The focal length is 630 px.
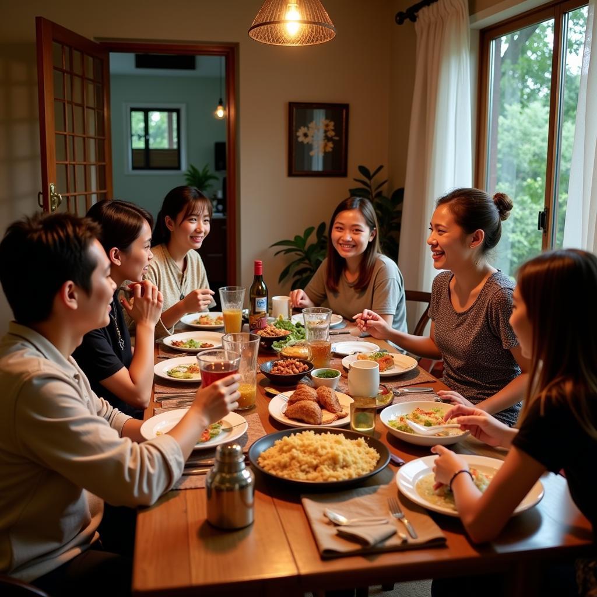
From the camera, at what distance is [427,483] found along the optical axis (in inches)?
52.4

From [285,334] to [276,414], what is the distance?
0.73 metres

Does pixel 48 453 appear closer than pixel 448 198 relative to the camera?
Yes

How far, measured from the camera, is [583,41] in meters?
2.72

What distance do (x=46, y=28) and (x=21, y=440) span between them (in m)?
3.39

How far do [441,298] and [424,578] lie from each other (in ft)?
4.50

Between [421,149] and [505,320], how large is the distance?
244 centimetres

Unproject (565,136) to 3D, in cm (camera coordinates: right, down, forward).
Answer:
(134, -81, 318)

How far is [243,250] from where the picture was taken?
16.3ft

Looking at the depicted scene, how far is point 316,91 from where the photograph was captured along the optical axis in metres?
4.88

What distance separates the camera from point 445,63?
12.5 feet

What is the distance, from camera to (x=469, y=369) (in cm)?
219

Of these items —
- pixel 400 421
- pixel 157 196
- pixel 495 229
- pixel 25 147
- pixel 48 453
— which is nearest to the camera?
pixel 48 453

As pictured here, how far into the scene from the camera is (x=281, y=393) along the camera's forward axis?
183cm

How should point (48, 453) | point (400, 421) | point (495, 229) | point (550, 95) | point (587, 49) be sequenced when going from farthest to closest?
point (550, 95), point (587, 49), point (495, 229), point (400, 421), point (48, 453)

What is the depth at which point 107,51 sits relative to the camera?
468 cm

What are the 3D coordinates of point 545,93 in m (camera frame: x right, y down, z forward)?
(1.29, -1.07, 3.31)

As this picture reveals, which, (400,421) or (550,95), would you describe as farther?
(550,95)

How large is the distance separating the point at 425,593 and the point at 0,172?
390 cm

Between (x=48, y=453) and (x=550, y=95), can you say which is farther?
(x=550, y=95)

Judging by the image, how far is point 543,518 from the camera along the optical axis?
1.21 meters

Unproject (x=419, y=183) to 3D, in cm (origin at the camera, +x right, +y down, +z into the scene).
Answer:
(81, -77, 423)

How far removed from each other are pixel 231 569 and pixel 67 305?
62cm
